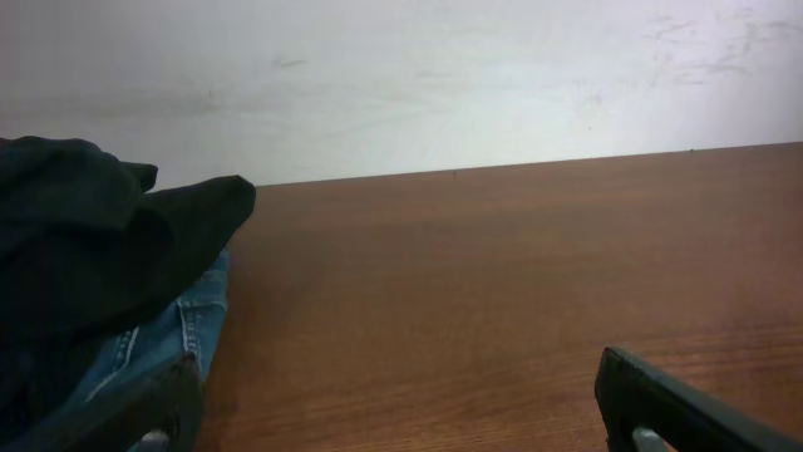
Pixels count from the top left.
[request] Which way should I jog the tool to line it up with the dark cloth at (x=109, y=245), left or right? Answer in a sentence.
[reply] Relative to the gripper, the dark cloth at (x=109, y=245) is on the left.
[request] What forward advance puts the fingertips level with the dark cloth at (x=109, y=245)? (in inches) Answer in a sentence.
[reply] Counting only the direction the gripper points, the dark cloth at (x=109, y=245) is ahead of the jaw tips by 5.1 inches.
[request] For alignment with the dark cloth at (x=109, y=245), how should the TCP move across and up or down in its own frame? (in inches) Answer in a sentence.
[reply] Aligning the claw with the dark cloth at (x=109, y=245) in the end effector's frame takes 6.5 inches left and 1.5 inches down.
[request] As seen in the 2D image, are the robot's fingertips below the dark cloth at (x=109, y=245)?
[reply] Yes.
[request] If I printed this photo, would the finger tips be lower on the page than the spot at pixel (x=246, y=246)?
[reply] Yes.
